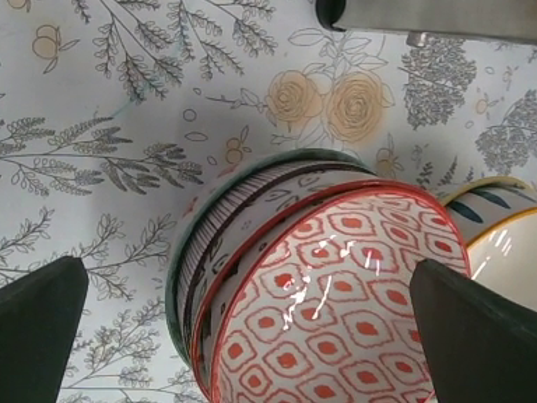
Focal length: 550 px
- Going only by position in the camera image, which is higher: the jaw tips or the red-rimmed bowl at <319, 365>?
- the jaw tips
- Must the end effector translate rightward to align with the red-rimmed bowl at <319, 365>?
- yes
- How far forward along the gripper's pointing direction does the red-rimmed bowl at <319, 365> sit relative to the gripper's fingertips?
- ~1.7 cm
